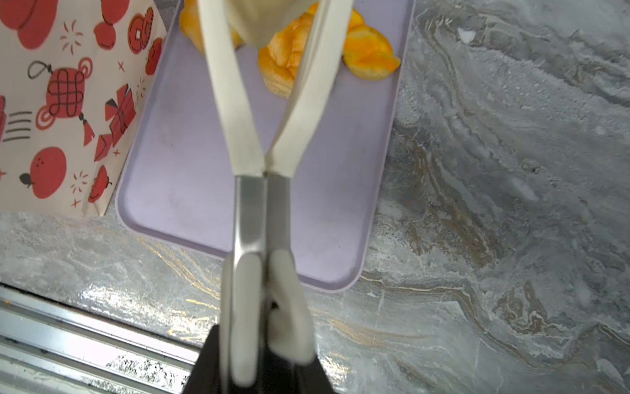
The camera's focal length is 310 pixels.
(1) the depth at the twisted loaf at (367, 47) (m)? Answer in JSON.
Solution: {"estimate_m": 0.344}
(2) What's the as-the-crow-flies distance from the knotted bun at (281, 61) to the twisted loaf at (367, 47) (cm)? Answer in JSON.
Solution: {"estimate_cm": 10.0}
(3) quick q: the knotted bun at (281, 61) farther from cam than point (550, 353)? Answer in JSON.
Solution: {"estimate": false}
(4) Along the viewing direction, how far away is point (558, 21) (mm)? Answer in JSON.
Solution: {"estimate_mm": 419}
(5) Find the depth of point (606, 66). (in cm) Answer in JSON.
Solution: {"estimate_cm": 42.3}
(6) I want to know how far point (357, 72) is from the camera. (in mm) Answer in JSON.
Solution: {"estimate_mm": 358}
